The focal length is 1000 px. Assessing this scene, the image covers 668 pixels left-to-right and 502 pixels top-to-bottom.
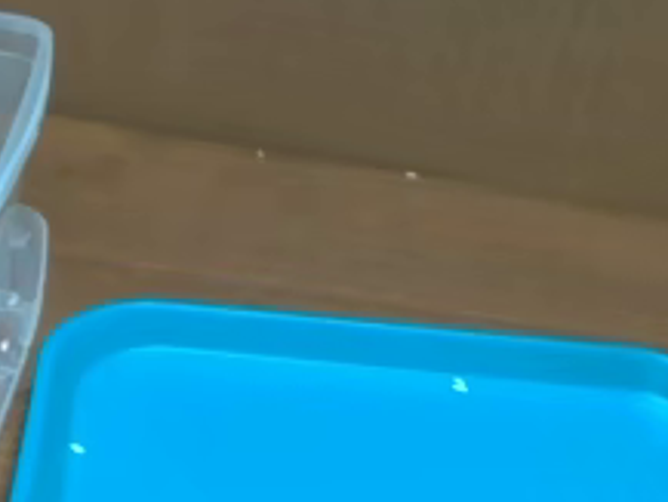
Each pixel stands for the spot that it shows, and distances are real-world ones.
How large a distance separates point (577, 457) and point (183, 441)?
15.6 cm

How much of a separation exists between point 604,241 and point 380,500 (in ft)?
0.984

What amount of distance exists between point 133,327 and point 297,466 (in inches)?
3.52

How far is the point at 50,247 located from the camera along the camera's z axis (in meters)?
0.466

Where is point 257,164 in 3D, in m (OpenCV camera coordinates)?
(-0.047, -0.051, 0.597)

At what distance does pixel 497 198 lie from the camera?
2.057 feet

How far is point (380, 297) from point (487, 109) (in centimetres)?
18.0

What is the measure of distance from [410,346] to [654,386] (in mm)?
110

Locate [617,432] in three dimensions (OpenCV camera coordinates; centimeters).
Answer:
(11.5, 7.5, 42.3)

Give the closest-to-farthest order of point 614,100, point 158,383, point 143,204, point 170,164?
point 158,383 → point 143,204 → point 170,164 → point 614,100

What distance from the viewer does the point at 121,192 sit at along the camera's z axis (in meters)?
0.530

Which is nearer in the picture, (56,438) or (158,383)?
(56,438)

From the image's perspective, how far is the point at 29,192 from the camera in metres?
0.508

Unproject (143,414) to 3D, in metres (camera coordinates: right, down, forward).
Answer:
(-0.072, 0.061, 0.367)

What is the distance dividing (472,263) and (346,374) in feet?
0.482

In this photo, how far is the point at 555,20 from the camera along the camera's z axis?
59.3cm

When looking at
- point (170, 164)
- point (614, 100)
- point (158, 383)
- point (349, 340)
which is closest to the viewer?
point (158, 383)

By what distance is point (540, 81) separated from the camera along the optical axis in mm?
611

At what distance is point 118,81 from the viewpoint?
1.956ft

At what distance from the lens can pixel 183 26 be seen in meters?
0.582

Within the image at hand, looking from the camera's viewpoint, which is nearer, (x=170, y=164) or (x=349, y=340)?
(x=349, y=340)

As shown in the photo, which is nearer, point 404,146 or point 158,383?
point 158,383

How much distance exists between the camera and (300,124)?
2.022 ft
